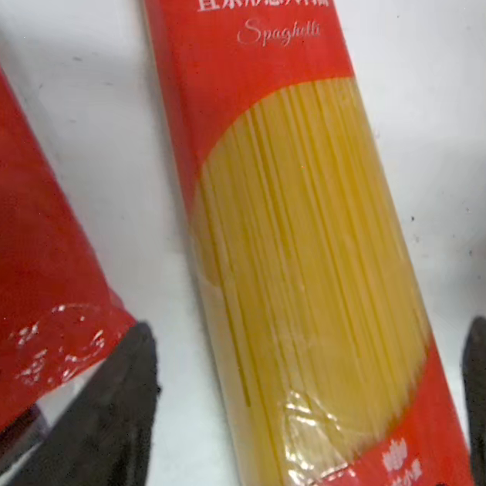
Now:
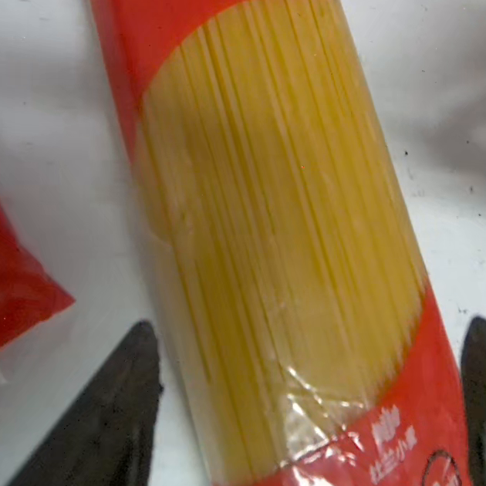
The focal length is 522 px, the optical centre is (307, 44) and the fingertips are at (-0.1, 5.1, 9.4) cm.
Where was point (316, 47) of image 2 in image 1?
[339, 125]
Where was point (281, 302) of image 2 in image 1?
[308, 341]
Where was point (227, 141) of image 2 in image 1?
[268, 204]
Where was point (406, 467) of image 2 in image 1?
out of view
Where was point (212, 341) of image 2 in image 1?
[253, 373]
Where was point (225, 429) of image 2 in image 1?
[261, 449]
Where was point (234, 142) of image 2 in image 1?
[273, 205]
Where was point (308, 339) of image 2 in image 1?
[330, 374]
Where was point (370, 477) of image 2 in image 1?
out of view
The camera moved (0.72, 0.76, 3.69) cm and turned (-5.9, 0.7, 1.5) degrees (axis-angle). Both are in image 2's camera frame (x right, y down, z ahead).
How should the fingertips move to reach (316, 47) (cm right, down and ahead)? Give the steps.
Match in image 1: (339, 125)
Lens distortion: small, but non-square pixels can throw off triangulation
Depth ≈ 16.5 cm
Right of the camera = (x - centre x) · depth / focal length = (316 - 307) · 16.5 / 522 = 0.3 cm
Down from the camera = (y - centre y) · depth / focal length = (47 - 44) · 16.5 / 522 = 0.1 cm
Offset = (right, down, depth) - fingertips = (0.3, 0.1, 16.5) - (-0.1, 5.1, 9.4) = (0.4, -5.0, 7.1) cm
Between the fingers? no
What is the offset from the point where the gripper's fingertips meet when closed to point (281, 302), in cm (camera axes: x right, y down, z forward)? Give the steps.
Match in image 1: (308, 341)
Lens distortion: small, but non-square pixels can throw off triangulation
Depth ≈ 13.8 cm
Right of the camera ≈ -0.7 cm
Down from the camera ≈ 6.4 cm
Offset = (right, down, depth) - fingertips = (-0.7, 6.4, 13.8) - (-0.1, 5.1, 9.4) = (-0.6, 1.3, 4.4) cm
Between the fingers? no
